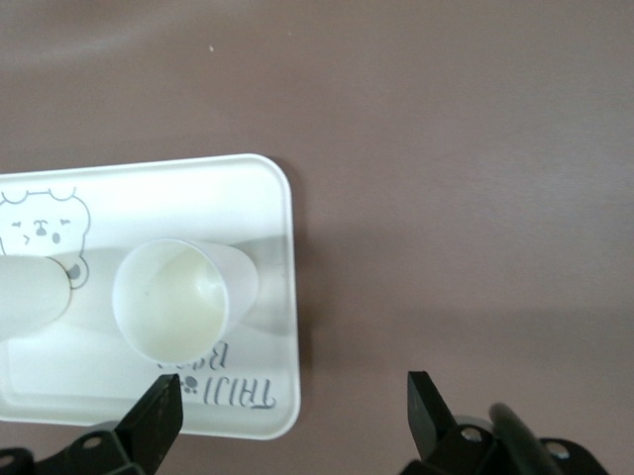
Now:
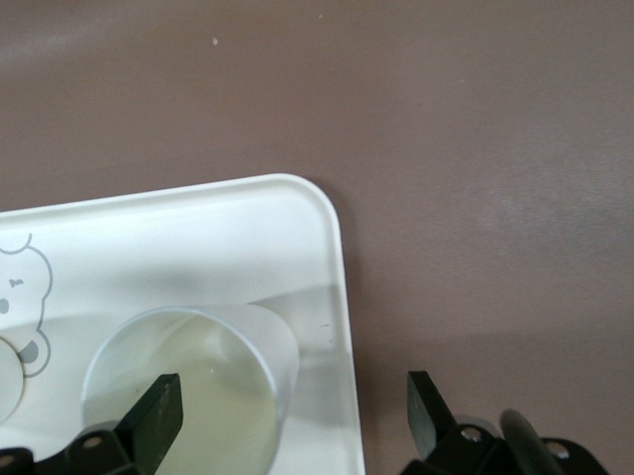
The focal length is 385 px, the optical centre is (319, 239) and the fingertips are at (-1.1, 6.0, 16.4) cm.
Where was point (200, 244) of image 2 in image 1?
[195, 201]
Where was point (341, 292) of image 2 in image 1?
[289, 241]
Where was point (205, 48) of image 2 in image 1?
[203, 54]
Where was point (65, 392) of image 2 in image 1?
[99, 300]
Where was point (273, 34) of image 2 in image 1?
[255, 45]
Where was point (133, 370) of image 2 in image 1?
[145, 279]
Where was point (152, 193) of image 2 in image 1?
[161, 162]
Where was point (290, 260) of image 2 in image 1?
[257, 216]
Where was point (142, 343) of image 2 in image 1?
[150, 264]
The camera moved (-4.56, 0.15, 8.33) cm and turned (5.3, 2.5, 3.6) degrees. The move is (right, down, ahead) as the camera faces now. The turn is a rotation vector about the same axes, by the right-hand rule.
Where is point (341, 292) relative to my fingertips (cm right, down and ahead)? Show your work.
Same point in image 1: (289, 241)
Lens distortion: small
Without the rotation = (289, 241) rotated by (-5.3, -2.5, -3.6) degrees = (273, 279)
Shift in x = 273 - 341 = -68 px
Pixels from centre = 273 - 319 = -46 px
Depth = (focal length * move right - pixels from centre * move ahead) / shift = (385 * (-4.56) - (-46) * 8.33) / (-68) = (-1755.6 - (-383.18)) / (-68) = -1372.42 / (-68) = 20.2 cm
Right of the camera = (x - centre x) * depth / focal length = (341 - 319) * 20.2 / 385 = 1.2 cm
Down from the camera = (y - centre y) * depth / focal length = (292 - 239) * 20.2 / 385 = 2.8 cm
From the fingertips = (right, down, depth) - fingertips = (1.2, 2.8, 20.2) - (-1.1, 6.0, 16.4) = (2.3, -3.2, 3.8) cm
Between the fingers? no
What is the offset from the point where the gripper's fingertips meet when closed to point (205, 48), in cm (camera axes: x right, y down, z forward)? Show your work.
Same point in image 1: (203, 54)
Lens distortion: small
Without the rotation = (203, 54) rotated by (-5.3, -2.5, -3.6) degrees = (179, 102)
Shift in y = 102 - 48 = 54 px
Pixels from centre = 102 - 239 = -137 px
Depth = (focal length * move down - pixels from centre * move ahead) / shift = (385 * 0.15 - (-137) * 8.33) / 54 = (57.75 - (-1141.21)) / 54 = 1198.96 / 54 = 22.2 cm
Right of the camera = (x - centre x) * depth / focal length = (205 - 319) * 22.2 / 385 = -6.6 cm
Down from the camera = (y - centre y) * depth / focal length = (48 - 239) * 22.2 / 385 = -11.0 cm
From the fingertips = (right, down, depth) - fingertips = (-6.6, -11.0, 22.2) - (-1.1, 6.0, 16.4) = (-5.5, -17.0, 5.8) cm
Between the fingers? no
